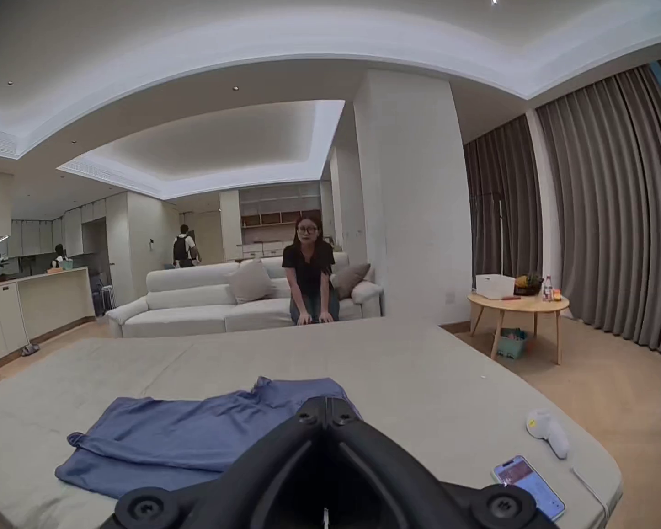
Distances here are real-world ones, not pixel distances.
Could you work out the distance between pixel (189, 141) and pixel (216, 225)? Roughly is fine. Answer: approximately 3.28 m
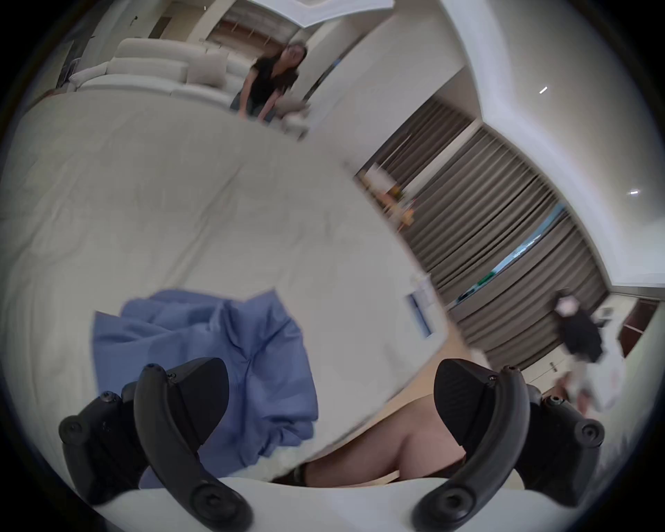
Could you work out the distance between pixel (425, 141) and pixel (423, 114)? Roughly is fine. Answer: approximately 0.72 m
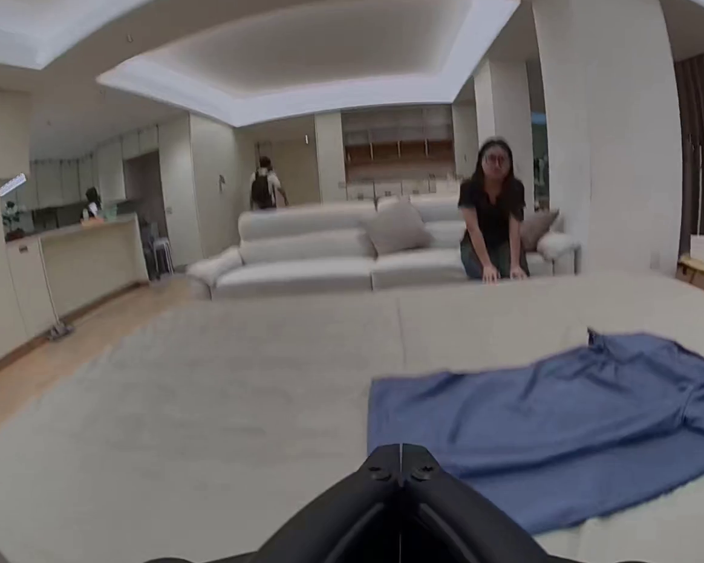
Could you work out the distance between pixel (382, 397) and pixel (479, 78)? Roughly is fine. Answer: approximately 4.49 m
